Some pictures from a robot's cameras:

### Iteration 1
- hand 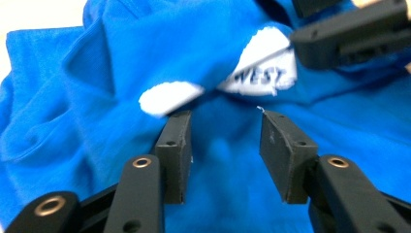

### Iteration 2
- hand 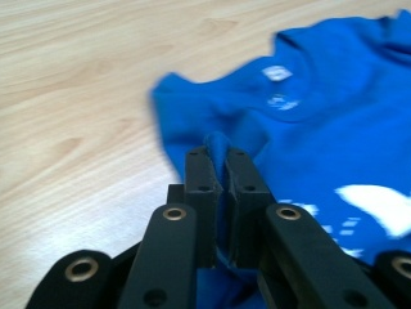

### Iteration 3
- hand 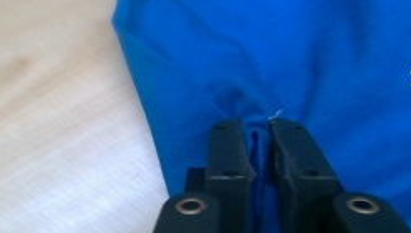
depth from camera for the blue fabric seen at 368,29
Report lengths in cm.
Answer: 12.5 cm.
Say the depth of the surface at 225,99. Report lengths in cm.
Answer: 11.8 cm.
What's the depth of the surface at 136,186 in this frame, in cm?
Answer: 12.1 cm.
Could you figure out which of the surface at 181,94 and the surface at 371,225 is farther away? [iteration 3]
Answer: The surface at 181,94.
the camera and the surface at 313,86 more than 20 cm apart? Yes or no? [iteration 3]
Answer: No.
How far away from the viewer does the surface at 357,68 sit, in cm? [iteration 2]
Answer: 21.9 cm.
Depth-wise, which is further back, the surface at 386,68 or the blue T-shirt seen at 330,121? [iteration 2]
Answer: The surface at 386,68.
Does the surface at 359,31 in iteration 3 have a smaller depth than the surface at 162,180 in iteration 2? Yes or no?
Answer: Yes.
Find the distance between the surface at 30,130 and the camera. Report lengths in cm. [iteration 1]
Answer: 10.8 cm.
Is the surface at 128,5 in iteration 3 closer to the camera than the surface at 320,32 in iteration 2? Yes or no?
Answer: Yes.
